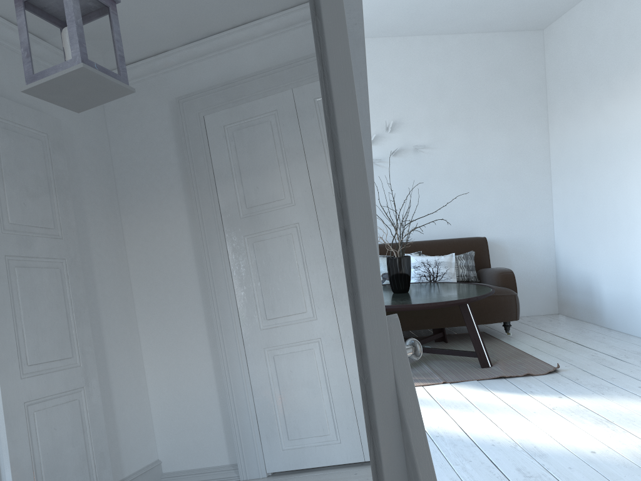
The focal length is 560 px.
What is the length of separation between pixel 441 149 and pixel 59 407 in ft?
17.3

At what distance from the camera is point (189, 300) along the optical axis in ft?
1.74

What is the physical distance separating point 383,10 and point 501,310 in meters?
2.69

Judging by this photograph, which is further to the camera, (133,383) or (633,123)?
(633,123)

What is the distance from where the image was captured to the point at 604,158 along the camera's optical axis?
461 cm

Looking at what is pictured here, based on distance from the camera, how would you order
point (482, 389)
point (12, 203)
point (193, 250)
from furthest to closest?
point (482, 389), point (193, 250), point (12, 203)

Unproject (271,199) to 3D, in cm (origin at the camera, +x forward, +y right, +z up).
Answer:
(61, -5, 6)

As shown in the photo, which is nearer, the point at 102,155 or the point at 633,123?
the point at 102,155

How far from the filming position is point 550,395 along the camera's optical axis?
122 inches

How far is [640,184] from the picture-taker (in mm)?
4183

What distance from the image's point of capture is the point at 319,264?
0.64 m

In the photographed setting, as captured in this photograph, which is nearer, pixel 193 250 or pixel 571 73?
pixel 193 250

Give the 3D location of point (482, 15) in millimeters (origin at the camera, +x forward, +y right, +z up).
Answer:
(4966, 1448, 2099)

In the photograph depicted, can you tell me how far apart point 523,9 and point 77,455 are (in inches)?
211

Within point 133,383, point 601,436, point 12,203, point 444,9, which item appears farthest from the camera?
point 444,9

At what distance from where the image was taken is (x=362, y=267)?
2.18 ft

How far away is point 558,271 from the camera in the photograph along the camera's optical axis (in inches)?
217

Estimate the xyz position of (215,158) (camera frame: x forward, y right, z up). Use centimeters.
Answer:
(57, -11, 9)

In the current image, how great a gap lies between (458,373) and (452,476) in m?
1.50

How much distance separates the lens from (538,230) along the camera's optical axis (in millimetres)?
5522

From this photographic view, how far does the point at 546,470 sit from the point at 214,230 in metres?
2.11

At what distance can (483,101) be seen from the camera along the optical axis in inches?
214

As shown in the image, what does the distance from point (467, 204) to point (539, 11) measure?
1.83 metres
